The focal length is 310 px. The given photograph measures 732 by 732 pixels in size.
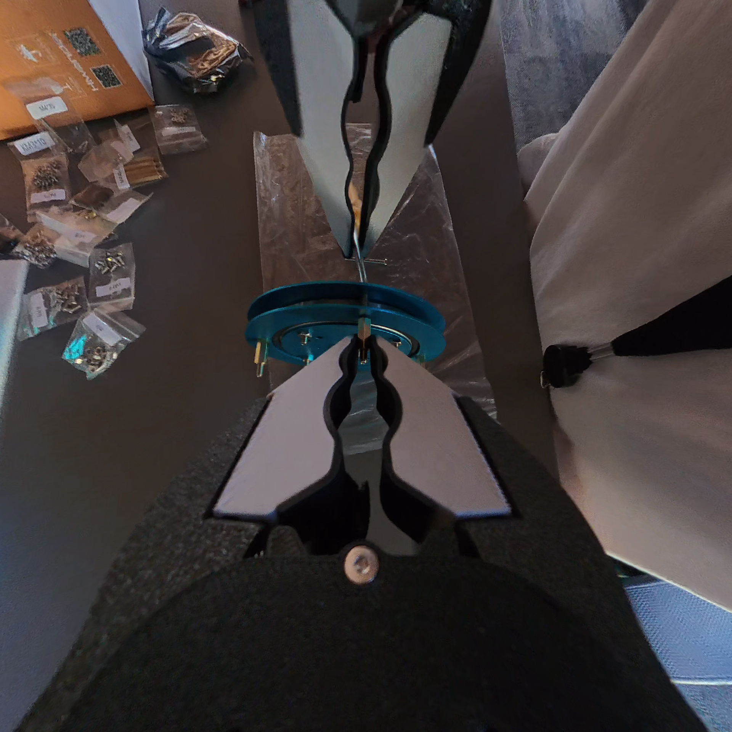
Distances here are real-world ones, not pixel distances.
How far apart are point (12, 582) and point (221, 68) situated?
46.4 cm

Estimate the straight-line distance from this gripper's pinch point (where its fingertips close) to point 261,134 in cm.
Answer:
27.8

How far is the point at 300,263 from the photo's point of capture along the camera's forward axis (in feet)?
0.892

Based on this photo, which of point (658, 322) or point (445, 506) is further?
point (658, 322)

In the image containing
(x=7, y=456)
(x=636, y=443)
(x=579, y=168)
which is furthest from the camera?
(x=7, y=456)

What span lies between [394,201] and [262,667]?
6.96 inches

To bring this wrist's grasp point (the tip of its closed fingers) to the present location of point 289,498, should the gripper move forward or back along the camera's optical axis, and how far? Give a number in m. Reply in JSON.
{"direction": "back", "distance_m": 0.087}

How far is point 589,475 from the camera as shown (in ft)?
0.729

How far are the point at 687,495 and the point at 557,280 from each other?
0.155 meters

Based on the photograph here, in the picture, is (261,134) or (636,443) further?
(261,134)

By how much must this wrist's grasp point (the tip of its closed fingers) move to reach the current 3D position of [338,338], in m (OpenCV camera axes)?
(-0.015, -0.001, 0.015)

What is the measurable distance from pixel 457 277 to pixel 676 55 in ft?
0.517

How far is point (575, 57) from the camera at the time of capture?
133.1 centimetres

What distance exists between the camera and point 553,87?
129.0 cm

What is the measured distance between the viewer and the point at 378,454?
0.780 ft

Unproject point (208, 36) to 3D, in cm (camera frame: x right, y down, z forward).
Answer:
(-15.5, -32.5, 30.3)

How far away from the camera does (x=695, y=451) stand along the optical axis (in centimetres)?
15.3

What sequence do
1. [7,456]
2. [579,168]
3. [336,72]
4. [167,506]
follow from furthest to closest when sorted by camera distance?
[7,456], [579,168], [336,72], [167,506]

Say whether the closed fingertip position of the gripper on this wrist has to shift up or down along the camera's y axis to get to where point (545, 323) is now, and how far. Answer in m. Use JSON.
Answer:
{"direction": "up", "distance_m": 0.021}

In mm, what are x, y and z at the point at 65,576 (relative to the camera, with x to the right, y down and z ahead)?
(-212, 149, 217)

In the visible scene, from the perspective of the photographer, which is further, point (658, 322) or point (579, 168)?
point (579, 168)

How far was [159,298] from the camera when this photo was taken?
0.864 ft

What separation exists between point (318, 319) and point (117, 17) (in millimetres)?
372

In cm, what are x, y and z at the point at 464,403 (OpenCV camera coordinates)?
(3.0, 1.1, 9.3)

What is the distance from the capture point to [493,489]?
0.068 meters

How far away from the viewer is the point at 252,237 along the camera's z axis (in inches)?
10.92

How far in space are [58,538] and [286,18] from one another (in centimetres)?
33.6
